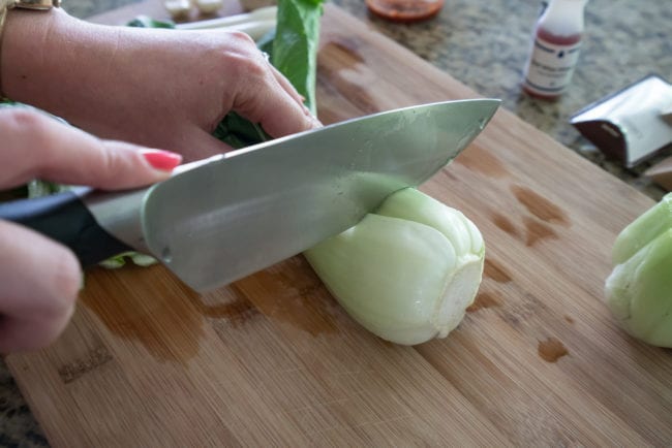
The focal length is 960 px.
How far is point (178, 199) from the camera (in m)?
0.386
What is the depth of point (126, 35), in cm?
46.2
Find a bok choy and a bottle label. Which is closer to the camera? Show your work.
Bok choy: pixel (405, 268), depth ≈ 44.6 cm
Bottle label: pixel (551, 66), depth ≈ 58.5 cm
Comparison: 44.6 < 58.5
Answer: bok choy
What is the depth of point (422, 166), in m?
0.473
